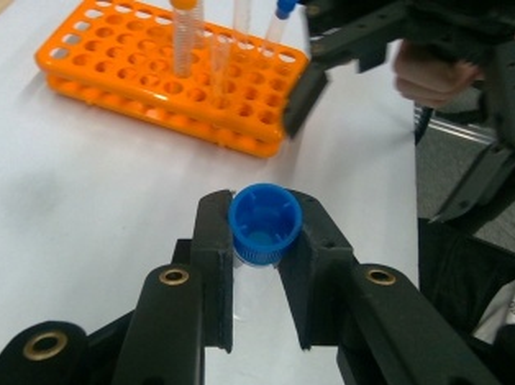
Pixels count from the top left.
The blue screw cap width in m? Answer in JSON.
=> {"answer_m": 0.018}
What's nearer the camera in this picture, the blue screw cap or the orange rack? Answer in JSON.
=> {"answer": "blue screw cap"}
